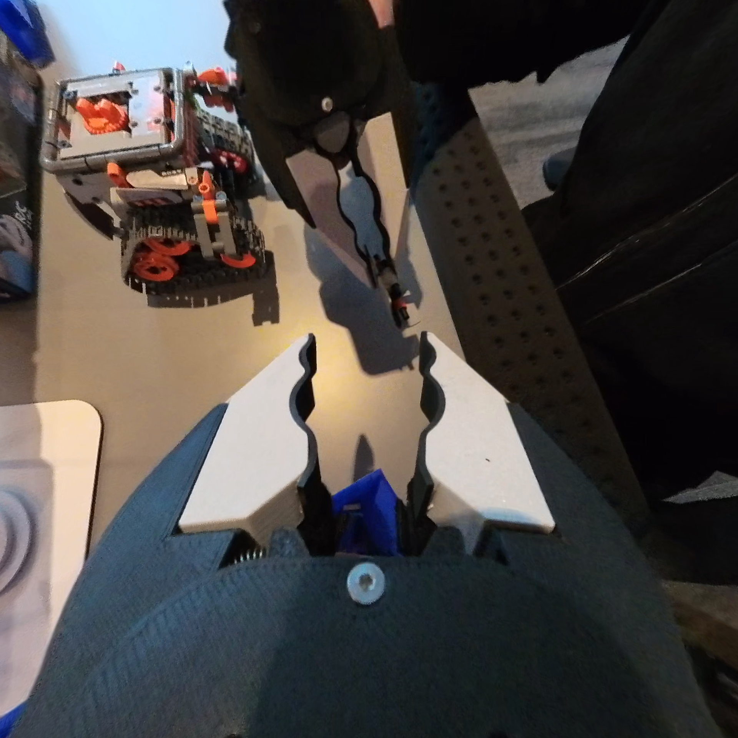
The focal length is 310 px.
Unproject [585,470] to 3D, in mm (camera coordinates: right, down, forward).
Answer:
(173, 81, 247)

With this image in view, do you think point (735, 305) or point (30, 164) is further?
point (30, 164)

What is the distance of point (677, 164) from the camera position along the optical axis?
0.715 feet

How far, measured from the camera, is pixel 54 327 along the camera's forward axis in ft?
0.987

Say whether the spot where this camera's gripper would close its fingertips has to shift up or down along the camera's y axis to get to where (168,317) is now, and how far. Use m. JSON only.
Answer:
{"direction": "up", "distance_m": 0.035}

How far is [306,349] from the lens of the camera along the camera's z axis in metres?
0.119

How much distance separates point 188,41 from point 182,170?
0.358 meters

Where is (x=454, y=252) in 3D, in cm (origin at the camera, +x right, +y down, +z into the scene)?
(8.3, -11.3, 30.1)

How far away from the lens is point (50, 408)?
27.7cm

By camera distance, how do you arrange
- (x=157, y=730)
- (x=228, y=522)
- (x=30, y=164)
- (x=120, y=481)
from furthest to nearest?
(x=30, y=164), (x=120, y=481), (x=228, y=522), (x=157, y=730)

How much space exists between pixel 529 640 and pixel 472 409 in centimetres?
5.3

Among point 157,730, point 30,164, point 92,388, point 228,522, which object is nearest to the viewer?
point 157,730

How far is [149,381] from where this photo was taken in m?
0.287

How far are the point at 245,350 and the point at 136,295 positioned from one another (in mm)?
128

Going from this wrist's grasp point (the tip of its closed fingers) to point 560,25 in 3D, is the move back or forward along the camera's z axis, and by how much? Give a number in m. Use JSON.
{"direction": "forward", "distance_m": 0.135}

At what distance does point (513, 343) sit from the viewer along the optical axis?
275 mm

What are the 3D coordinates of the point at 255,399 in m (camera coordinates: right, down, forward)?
(-0.034, 0.009, 0.094)

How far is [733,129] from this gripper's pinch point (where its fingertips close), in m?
0.261

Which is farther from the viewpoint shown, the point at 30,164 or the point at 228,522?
the point at 30,164

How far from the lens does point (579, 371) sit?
26.8cm

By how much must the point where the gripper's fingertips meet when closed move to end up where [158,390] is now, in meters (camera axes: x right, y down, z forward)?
(-0.193, 0.035, 0.133)

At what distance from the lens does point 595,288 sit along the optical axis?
28.4 cm

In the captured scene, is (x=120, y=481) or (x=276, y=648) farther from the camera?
(x=120, y=481)

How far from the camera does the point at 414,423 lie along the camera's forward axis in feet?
0.912

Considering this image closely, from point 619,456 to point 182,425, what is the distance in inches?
14.61

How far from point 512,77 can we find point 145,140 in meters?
0.374

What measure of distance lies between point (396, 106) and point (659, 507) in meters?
0.521
